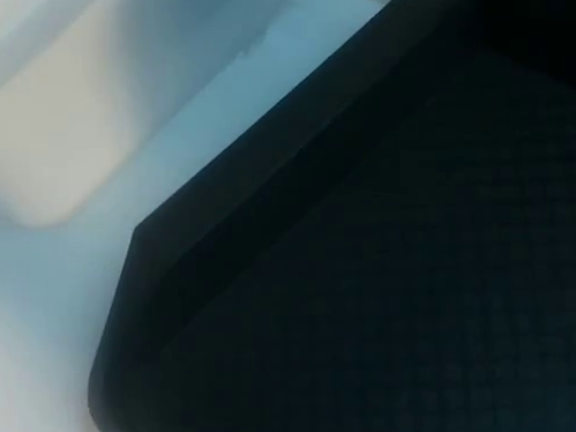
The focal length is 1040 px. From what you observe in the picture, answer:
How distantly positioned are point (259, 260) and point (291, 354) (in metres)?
0.046

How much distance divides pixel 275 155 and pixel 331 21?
0.314ft

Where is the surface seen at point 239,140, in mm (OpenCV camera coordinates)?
(-21, -33, 461)

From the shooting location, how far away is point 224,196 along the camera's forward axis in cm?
44.5

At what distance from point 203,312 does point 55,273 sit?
0.228 ft

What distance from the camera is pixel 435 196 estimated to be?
1.489 ft

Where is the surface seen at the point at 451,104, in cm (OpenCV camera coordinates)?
(7.4, -5.0, 47.7)

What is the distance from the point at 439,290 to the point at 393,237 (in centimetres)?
3.2

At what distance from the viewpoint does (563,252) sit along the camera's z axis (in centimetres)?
43.5

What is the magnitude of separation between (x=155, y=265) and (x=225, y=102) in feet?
0.329

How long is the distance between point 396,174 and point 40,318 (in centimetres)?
16.5

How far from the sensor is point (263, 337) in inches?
16.79

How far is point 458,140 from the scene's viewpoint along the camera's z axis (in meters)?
0.468

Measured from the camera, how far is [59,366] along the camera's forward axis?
0.431 m

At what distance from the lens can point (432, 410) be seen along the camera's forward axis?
0.404m

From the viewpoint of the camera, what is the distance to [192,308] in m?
0.433

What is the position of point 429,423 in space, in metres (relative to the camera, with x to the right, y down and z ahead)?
(0.055, 0.081, 0.401)

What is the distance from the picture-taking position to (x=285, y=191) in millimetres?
450
